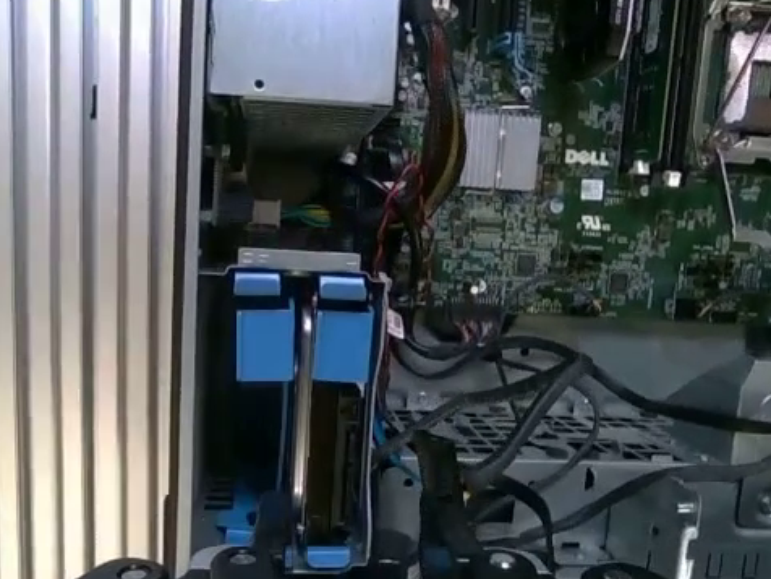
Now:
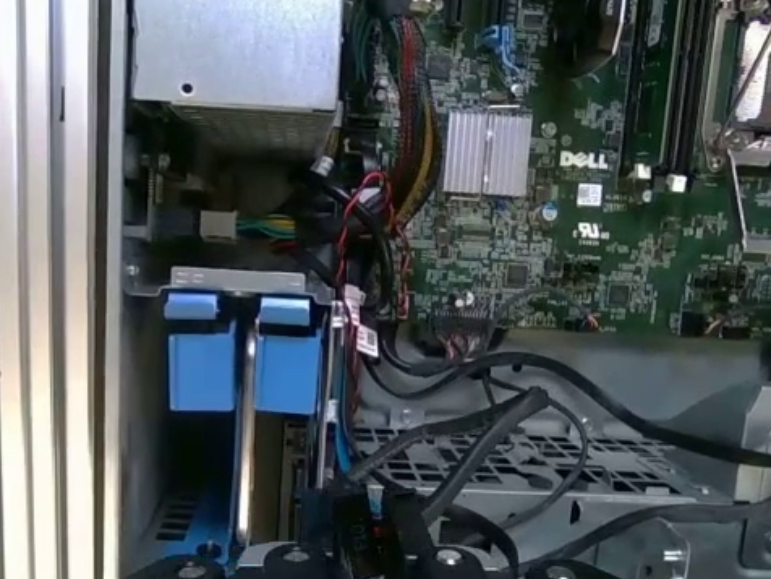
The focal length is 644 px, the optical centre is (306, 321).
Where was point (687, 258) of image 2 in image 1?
[680, 248]
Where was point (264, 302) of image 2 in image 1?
[323, 280]
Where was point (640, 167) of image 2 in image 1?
[639, 164]
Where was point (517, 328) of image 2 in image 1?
[525, 314]
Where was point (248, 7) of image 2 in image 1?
[315, 11]
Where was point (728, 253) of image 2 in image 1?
[716, 244]
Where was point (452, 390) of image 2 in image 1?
[466, 372]
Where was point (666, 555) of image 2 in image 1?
[679, 508]
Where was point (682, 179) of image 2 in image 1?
[677, 175]
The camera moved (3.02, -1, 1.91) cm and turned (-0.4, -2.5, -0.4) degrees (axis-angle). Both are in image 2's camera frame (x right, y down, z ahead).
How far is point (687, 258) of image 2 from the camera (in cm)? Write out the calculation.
Match in image 1: (680, 248)
Lens distortion: small
Corrected for the turn = (680, 248) rotated by (0.4, 2.5, 0.4) degrees = (719, 244)
Parallax in x = 719 - 687 = 32 px
Pixels from centre = 719 - 306 = 413 px
Depth = (focal length * move right - pixels from centre * move ahead) / parallax = (644 * 3.02 - 413 * 1.91) / 32 = (1944.88 - 788.83) / 32 = 1156.05 / 32 = 36.1 cm
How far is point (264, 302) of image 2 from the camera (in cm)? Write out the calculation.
Match in image 1: (323, 280)
Lens distortion: small
Corrected for the turn = (323, 280) rotated by (0.4, 2.5, 0.4) degrees = (351, 276)
Parallax in x = 351 - 264 = 87 px
Pixels from centre = 351 - 306 = 45 px
Depth = (focal length * move right - pixels from centre * move ahead) / parallax = (644 * 3.02 - 45 * 1.91) / 87 = (1944.88 - 85.95) / 87 = 1858.93 / 87 = 21.4 cm
